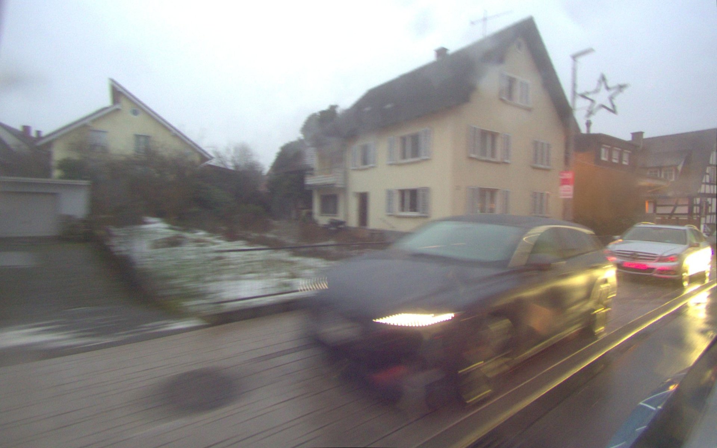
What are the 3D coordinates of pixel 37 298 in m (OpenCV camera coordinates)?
(-6.44, 1.55, 7.55)

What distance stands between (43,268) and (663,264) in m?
16.2

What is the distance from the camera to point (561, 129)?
1938 cm

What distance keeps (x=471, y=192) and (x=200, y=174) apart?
20.3m

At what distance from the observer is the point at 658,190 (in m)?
29.6

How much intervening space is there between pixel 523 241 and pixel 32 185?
22598 mm

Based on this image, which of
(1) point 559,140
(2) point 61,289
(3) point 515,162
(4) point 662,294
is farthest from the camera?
(1) point 559,140

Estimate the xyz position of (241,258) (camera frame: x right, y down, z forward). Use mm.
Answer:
(-2855, 950, 9385)

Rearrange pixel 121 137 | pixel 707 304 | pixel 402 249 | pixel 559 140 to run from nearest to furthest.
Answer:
pixel 402 249 → pixel 707 304 → pixel 559 140 → pixel 121 137

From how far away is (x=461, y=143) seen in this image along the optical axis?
49.7ft

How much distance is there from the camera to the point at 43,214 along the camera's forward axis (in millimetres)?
18552

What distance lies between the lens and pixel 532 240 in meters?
4.11

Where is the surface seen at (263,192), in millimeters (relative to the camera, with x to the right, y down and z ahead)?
(-7964, -2325, 32811)

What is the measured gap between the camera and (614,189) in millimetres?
22646

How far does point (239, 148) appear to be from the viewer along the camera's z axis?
32452 millimetres

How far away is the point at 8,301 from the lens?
24.0 feet

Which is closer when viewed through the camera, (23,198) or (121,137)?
(23,198)

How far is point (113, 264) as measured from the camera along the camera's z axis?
35.5ft

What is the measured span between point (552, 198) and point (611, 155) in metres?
7.63

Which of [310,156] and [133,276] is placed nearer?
[133,276]

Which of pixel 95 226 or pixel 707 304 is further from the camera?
pixel 95 226

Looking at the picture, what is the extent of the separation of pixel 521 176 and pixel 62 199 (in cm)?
2279

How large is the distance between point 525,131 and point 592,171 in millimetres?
6018
